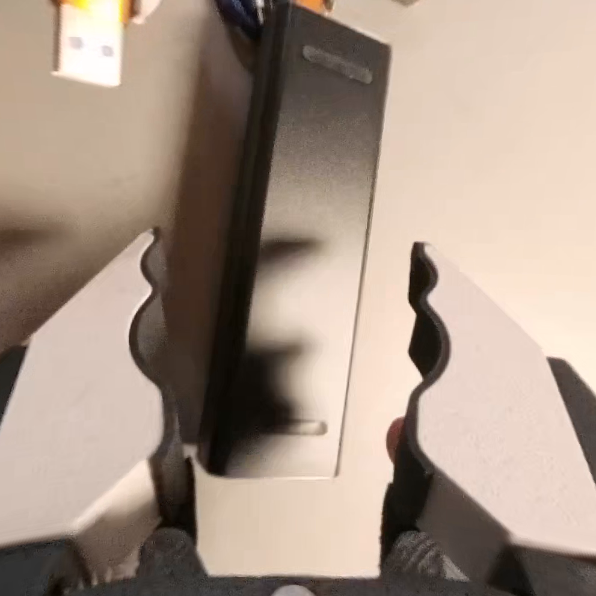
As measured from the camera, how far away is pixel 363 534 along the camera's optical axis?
0.659 feet

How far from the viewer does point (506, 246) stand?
0.22m

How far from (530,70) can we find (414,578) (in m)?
0.24

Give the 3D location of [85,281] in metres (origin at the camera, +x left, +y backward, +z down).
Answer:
(0.081, -0.183, -0.007)

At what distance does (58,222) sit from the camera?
7.16 inches

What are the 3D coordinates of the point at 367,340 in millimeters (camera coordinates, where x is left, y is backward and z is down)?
(-29, -204, 17)

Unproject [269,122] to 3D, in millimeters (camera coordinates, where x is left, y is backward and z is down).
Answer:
(10, -168, -62)

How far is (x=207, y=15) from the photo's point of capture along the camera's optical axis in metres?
0.20

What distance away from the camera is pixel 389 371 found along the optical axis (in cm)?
20.6

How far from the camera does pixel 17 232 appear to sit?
179 millimetres

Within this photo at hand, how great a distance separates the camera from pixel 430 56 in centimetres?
21.6

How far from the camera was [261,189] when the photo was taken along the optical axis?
16.6cm

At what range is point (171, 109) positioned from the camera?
0.630 ft
